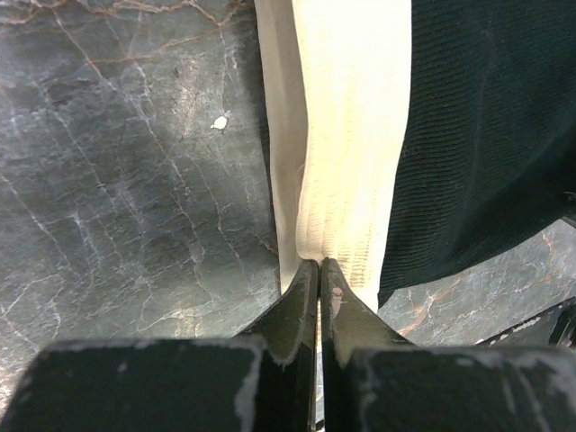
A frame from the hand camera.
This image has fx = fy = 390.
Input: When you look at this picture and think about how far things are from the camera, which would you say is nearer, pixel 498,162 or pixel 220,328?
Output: pixel 220,328
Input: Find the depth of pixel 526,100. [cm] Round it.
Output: about 16 cm
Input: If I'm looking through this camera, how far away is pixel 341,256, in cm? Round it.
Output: about 14 cm
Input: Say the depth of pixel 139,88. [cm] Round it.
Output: about 10 cm
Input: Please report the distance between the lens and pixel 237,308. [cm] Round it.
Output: about 15 cm
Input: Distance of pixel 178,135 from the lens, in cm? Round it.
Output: about 11 cm
